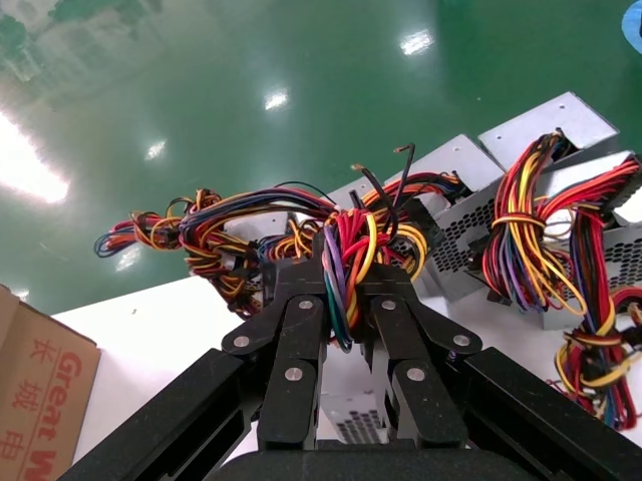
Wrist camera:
Find the distance between the spot at 598,61 and the camera.
1403 mm
What's the depth of the spot at 405,90 in this frame?
1646 mm
Give the pixel coordinates of the desk.
172,332
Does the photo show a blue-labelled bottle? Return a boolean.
false
